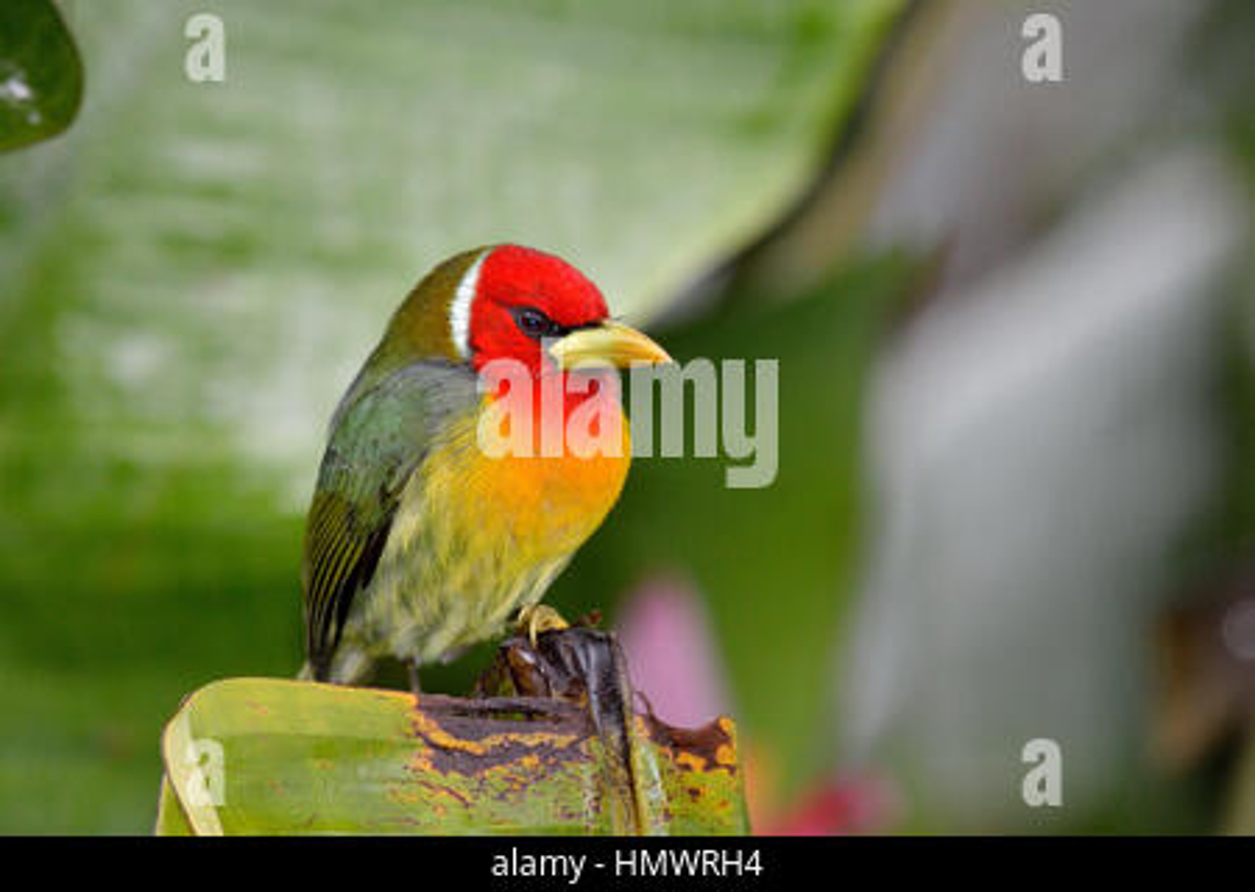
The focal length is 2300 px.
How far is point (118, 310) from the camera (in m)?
0.671
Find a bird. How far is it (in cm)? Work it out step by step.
Location: (439, 483)
Edge pixels: (350, 684), (561, 260)
Apparent span = √((561 − 350)² + (684 − 260)²) = 474 px
True span ≈ 10.3 cm
Distance = focal length × true span ÷ apparent span = 2300 × 10.3 ÷ 474 = 50.0 cm
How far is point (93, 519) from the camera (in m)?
0.665
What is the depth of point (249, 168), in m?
0.671
